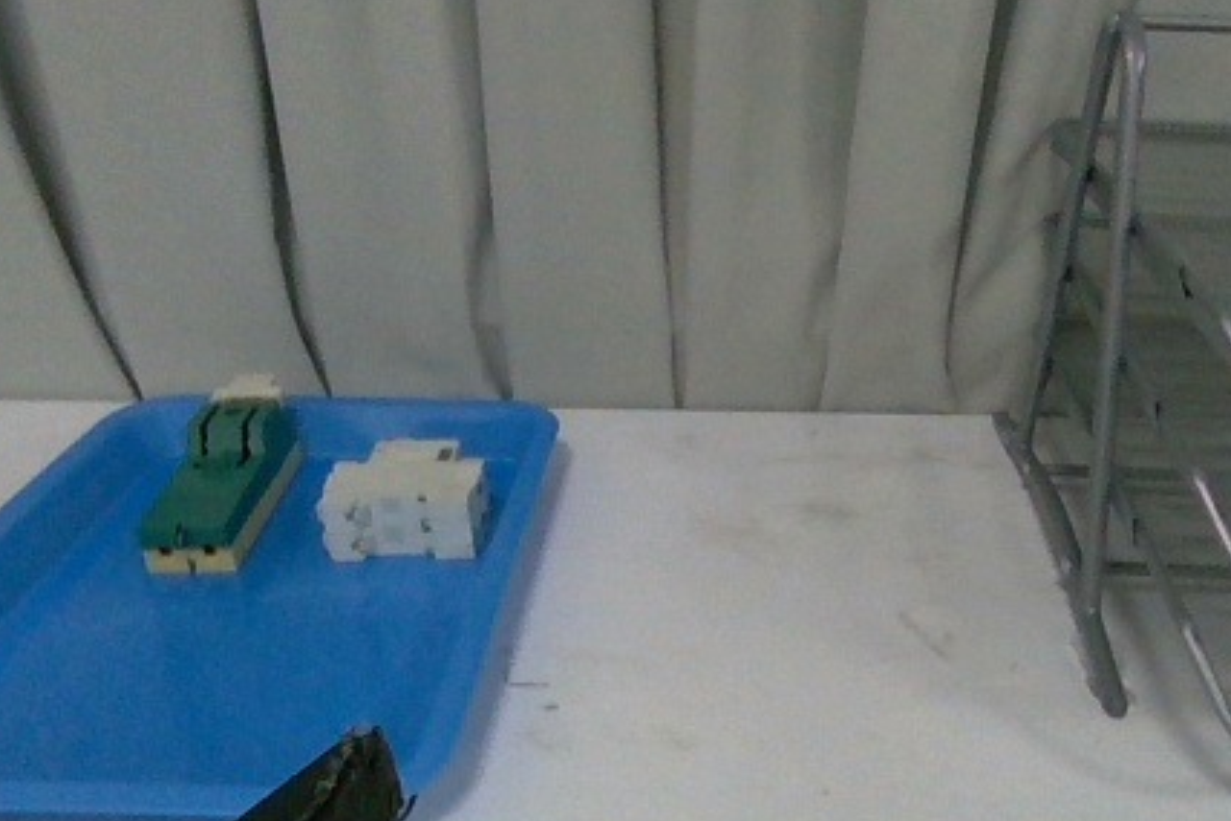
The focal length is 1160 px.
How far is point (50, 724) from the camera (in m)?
0.48
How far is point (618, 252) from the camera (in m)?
0.67
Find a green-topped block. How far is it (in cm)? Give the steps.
Location: (217, 482)
Opposite edges: (179, 464), (272, 509)
Size in the image = sqrt((272 - 179)^2 + (509 - 464)^2) = 103 px
Actual size: about 5.5 cm
Distance = focal length * actual size / size in the image = 1160 * 5.5 / 103 = 61.9 cm
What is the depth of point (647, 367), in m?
0.72
